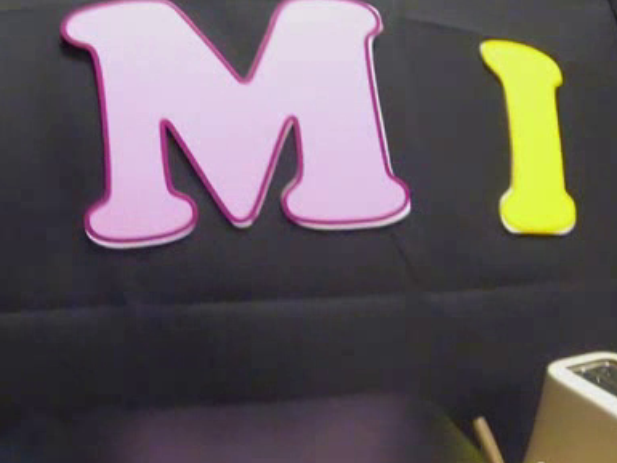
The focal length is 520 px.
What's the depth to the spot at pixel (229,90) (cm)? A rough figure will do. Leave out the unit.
52
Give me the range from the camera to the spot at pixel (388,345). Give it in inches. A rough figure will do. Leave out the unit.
23
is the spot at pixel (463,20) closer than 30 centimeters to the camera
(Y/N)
N.
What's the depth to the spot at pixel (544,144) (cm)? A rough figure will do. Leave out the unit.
65
